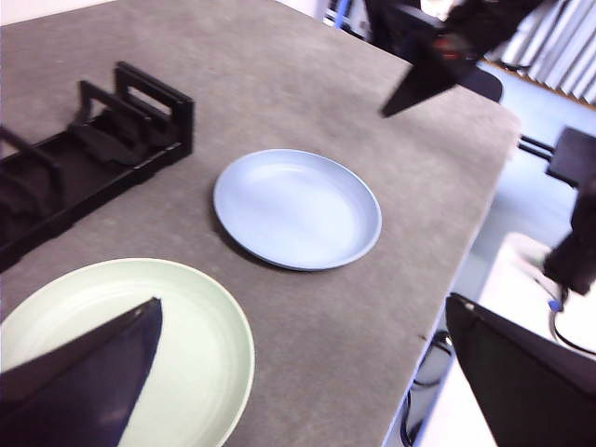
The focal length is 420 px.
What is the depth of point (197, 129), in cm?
59.5
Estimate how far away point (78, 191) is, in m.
0.461
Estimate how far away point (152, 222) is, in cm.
46.2
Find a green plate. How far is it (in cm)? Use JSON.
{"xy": [196, 349], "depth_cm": 37.0}
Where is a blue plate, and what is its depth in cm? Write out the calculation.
Location: (298, 208)
Endpoints: (213, 209), (380, 209)
Span in pixels = 380 - 213 = 167 px
True span: about 20.4 cm
Depth = focal length * true span / span in pixels = 420 * 20.4 / 167 = 51.3 cm
